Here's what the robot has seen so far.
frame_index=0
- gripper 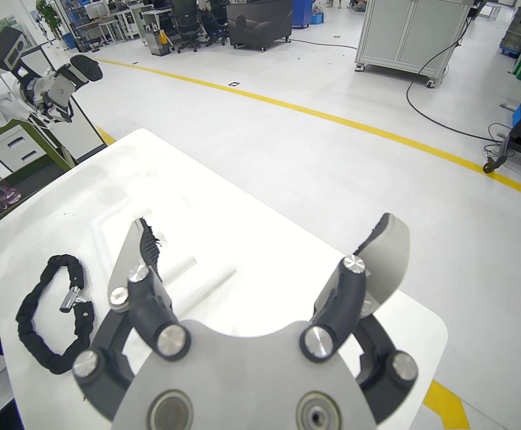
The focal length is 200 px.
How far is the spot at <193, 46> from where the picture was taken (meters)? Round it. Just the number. 3.7
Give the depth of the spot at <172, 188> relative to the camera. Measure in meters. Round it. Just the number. 0.5
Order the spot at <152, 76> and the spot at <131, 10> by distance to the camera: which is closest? spot at <152, 76>
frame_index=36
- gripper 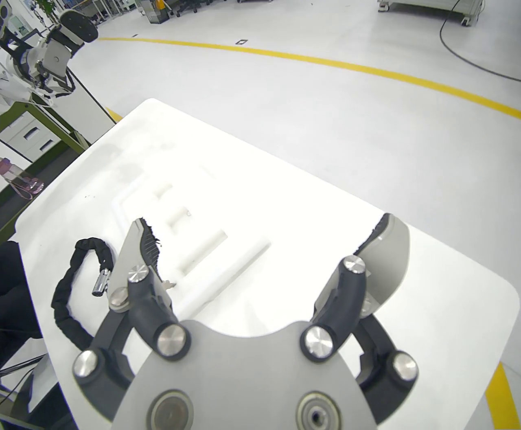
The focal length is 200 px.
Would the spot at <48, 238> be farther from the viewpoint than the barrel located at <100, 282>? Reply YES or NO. YES.
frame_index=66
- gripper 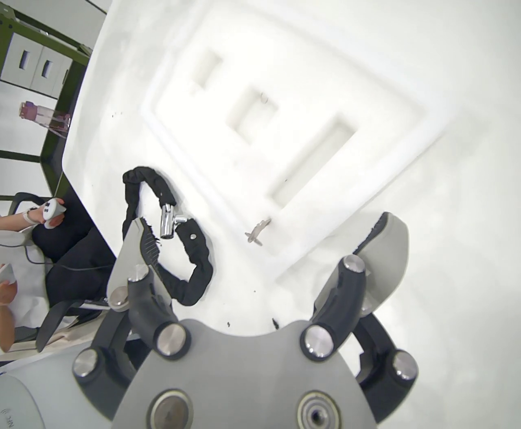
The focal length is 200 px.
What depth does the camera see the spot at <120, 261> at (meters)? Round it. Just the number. 0.1
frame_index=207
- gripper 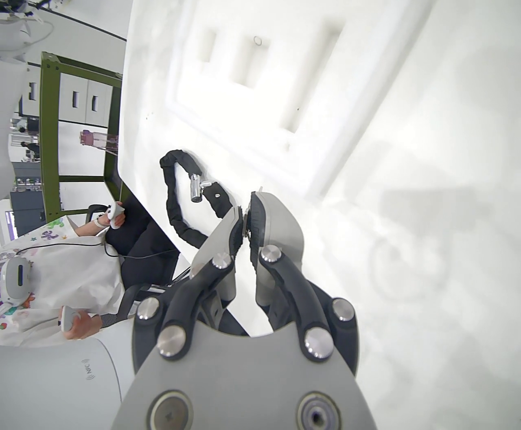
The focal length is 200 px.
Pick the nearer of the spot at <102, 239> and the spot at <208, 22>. spot at <208, 22>
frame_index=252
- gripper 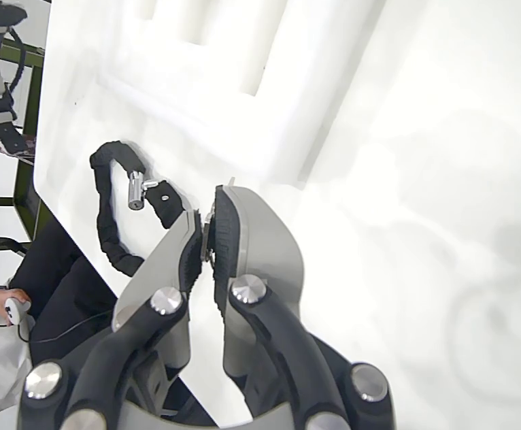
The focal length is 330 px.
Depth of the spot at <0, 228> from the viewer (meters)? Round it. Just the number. 2.8
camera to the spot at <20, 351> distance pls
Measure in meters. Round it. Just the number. 0.7
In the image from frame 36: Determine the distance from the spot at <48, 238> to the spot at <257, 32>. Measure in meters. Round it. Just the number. 2.8
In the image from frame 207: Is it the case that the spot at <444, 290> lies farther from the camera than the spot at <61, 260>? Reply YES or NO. NO.
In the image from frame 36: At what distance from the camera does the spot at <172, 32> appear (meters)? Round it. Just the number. 2.9
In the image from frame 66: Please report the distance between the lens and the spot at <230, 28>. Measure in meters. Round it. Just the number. 0.2
